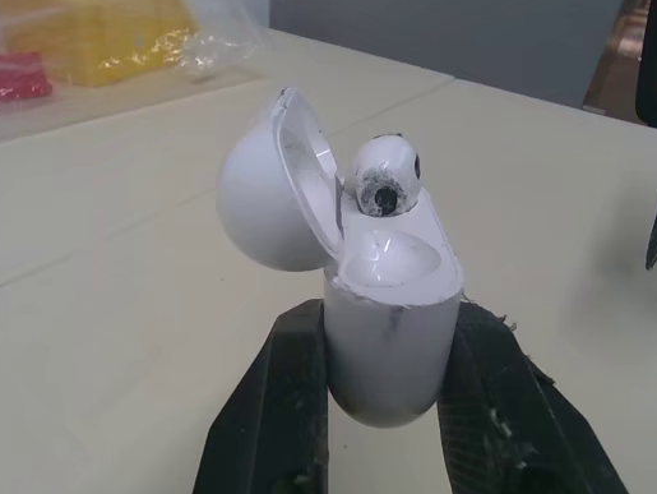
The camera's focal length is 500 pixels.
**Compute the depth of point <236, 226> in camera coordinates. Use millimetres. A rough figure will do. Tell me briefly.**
69 millimeters, roughly.

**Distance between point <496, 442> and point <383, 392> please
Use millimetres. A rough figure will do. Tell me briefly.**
roughly 18 millimeters

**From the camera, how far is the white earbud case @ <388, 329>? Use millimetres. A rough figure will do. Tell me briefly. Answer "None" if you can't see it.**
67 millimeters, roughly.

